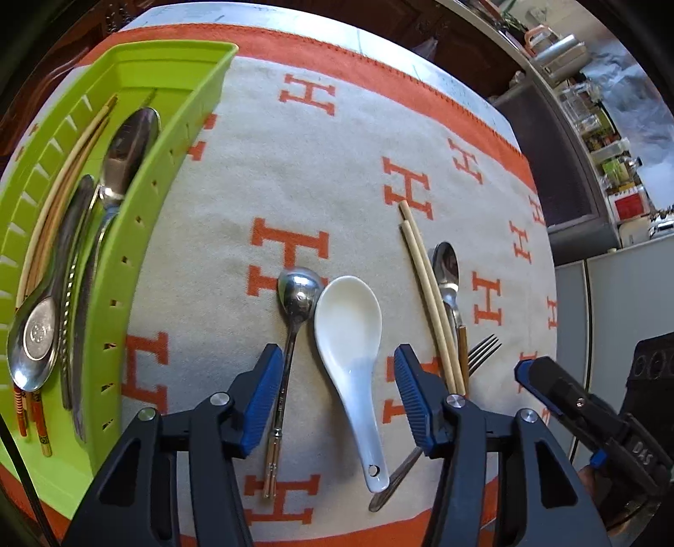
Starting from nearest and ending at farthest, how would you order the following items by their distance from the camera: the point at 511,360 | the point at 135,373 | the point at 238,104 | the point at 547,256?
the point at 135,373, the point at 238,104, the point at 511,360, the point at 547,256

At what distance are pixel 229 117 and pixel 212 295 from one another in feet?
0.411

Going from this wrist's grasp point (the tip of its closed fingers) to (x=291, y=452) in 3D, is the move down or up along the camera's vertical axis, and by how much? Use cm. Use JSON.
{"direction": "down", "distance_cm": 6.1}

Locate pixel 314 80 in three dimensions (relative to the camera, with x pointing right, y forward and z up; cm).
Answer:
(-1.9, 17.5, 18.1)

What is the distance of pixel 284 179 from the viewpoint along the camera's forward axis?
0.496 feet

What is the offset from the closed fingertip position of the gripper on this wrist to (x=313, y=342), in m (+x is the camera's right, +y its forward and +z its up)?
(-0.012, 0.012, 0.003)

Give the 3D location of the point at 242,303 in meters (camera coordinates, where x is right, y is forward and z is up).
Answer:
(-0.050, 0.132, -0.009)

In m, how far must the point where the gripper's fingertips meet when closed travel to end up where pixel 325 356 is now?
0.008

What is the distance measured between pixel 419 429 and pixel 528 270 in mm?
270

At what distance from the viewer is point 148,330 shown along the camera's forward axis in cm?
11.0

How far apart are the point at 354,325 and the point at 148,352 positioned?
117mm

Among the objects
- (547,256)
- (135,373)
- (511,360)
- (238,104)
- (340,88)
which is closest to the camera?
(135,373)

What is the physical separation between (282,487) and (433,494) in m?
0.131

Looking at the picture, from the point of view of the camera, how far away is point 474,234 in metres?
0.211

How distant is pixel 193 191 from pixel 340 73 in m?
0.183

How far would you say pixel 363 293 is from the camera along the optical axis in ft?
0.488

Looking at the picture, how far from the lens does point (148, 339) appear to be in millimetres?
109

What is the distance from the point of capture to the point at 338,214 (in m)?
0.161

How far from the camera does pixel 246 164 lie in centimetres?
14.3

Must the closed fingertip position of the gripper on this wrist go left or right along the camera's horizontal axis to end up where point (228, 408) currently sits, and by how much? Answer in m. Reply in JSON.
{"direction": "left", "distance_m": 0.035}

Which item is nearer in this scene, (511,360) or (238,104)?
(238,104)

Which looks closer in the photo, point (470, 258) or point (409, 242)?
point (409, 242)

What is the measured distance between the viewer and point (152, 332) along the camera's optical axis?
0.363 ft

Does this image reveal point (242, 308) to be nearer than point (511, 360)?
Yes

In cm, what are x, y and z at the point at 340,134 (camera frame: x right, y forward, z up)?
(0.3, 17.3, 11.6)

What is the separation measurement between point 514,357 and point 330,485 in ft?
0.690

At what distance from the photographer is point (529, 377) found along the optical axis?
4.26 inches
